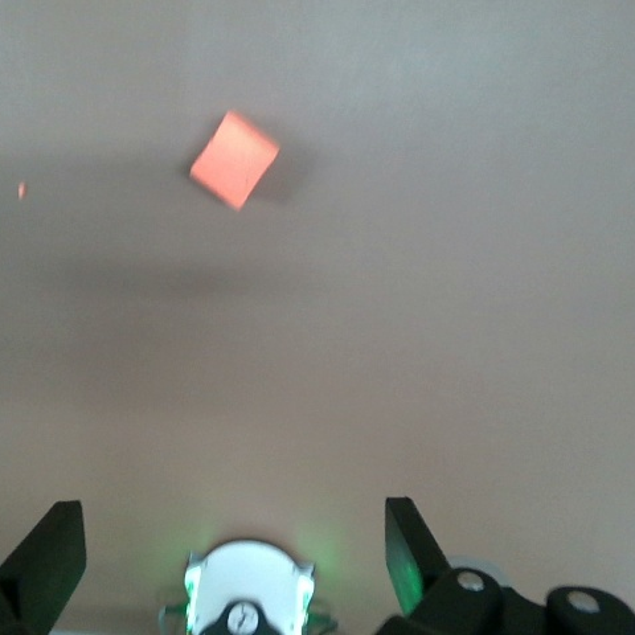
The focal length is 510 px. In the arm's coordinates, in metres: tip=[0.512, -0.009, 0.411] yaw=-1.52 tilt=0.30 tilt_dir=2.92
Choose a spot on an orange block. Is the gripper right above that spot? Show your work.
Orange block: at (241, 152)
Going straight down, the gripper lands at: (287, 221)
Gap right in the image ~ -0.041 m
Gap up in the image ~ 0.076 m
Image right, in the arm's axes = (cos(yaw), sin(yaw)) = (cos(-1.52), sin(-1.52)) = (0.051, -0.999)
Image up, in the arm's axes = (-sin(yaw), cos(yaw)) = (0.999, 0.051)
Move = gap right * image right + gap up * image up = -0.041 * (0.051, -0.999) + 0.076 * (0.999, 0.051) = (0.074, 0.045) m
New position = tip + move = (0.512, -0.009) + (0.074, 0.045) = (0.586, 0.036) m
Distance to move = sqrt(0.074**2 + 0.045**2) = 0.087 m
Lined up (within 0.02 m)? 0.087 >= 0.02, so no
